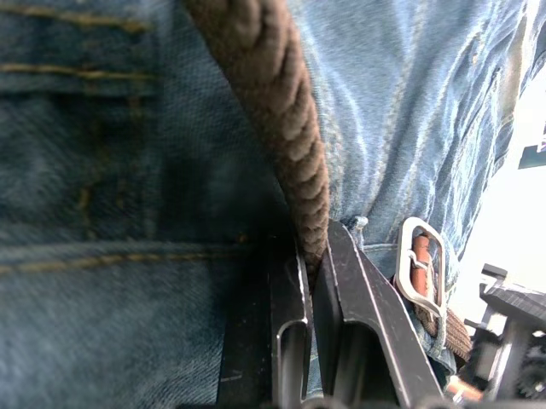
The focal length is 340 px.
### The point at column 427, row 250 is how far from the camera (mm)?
Somewhere near 150 mm.

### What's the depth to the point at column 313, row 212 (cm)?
Its depth is about 6.8 cm.

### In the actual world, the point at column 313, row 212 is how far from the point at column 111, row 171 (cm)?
About 4.0 cm.

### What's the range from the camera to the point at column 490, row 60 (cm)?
Roughly 20.5 cm.

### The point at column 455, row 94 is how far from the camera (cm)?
15.9 cm from the camera.

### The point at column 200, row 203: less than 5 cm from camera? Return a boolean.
false

